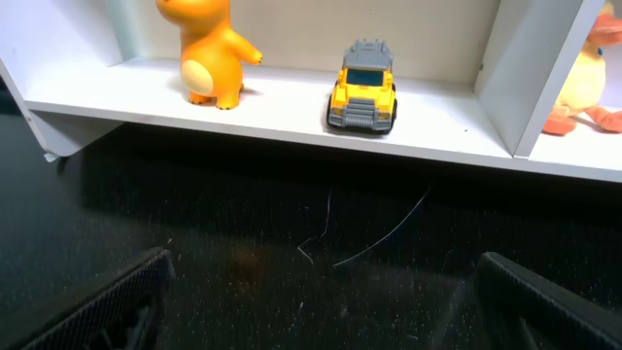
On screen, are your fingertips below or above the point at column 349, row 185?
The fingertips appear below the point at column 349, row 185 in the shot.
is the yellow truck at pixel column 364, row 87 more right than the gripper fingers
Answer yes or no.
yes
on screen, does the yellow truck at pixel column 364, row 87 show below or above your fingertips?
The yellow truck at pixel column 364, row 87 appears above the fingertips in the photo.
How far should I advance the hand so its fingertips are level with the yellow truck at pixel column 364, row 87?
Around 20.6 centimetres forward.
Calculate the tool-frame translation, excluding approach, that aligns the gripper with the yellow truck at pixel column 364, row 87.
Move 3.8 centimetres right and 2.1 centimetres up.
